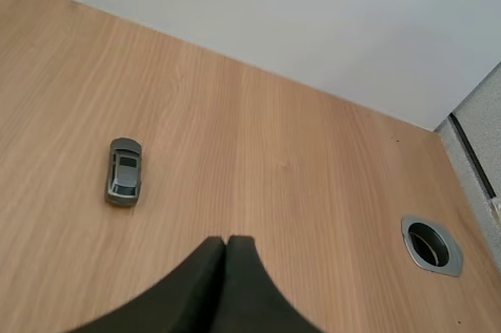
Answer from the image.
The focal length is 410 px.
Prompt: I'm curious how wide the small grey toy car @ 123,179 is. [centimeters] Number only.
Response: 2.5

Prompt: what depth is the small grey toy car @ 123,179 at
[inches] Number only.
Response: 12.8

